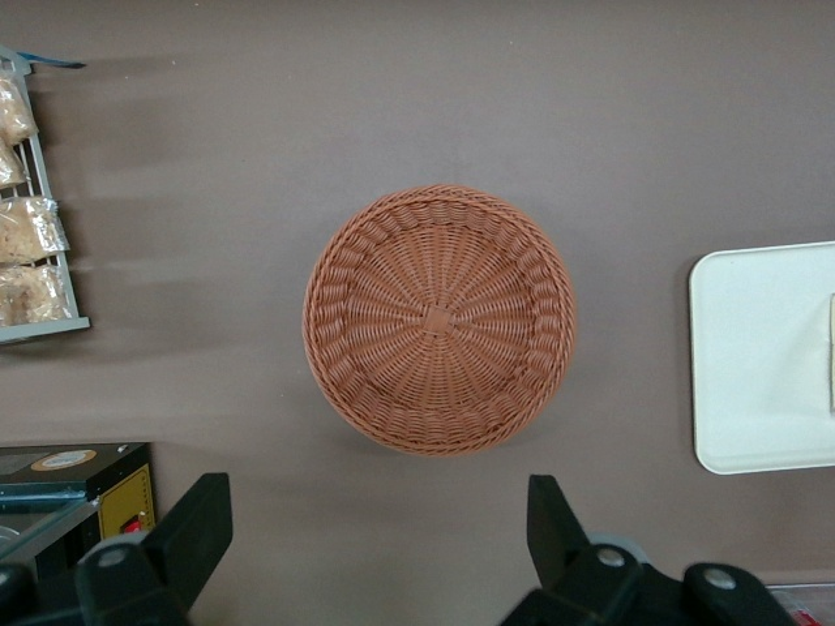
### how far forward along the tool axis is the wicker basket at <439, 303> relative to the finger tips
about 425 mm

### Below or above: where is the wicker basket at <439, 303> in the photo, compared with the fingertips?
above

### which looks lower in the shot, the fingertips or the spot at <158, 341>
the fingertips

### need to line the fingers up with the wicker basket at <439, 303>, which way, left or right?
right

